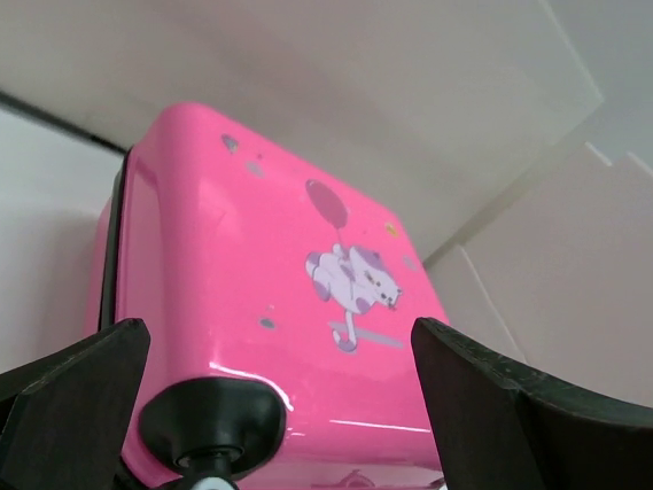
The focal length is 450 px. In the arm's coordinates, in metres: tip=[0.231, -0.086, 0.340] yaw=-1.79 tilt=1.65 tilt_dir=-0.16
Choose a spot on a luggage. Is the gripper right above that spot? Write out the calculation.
Luggage: at (259, 259)
Going straight down, the gripper lands at: (131, 451)
Error right in the picture ≈ 0.066 m
Error up in the picture ≈ 0.181 m
Picture right, in the arm's axes = (cos(yaw), sin(yaw)) = (cos(-1.79), sin(-1.79)) = (-0.217, -0.976)
Picture up, in the arm's axes = (-sin(yaw), cos(yaw)) = (0.976, -0.217)
Move = error right × picture right + error up × picture up = 0.066 × (-0.217, -0.976) + 0.181 × (0.976, -0.217) = (0.162, -0.104) m
Target = tip + move = (0.231, -0.086) + (0.162, -0.104) = (0.393, -0.190) m
Length of the move = √(0.162² + (-0.104)²) = 0.193 m
Lined up (within 0.02 m)? 0.193 ≥ 0.02, so no
